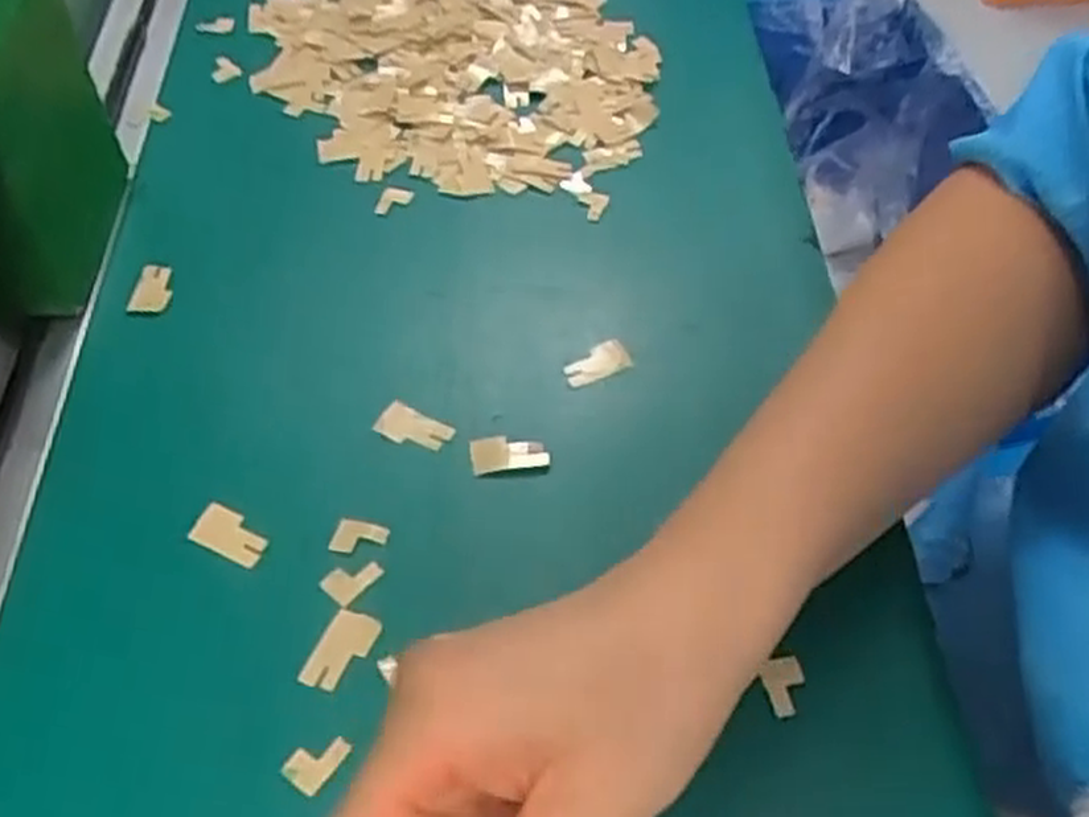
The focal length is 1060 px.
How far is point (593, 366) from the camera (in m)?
0.417
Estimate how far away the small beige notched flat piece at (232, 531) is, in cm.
36.4
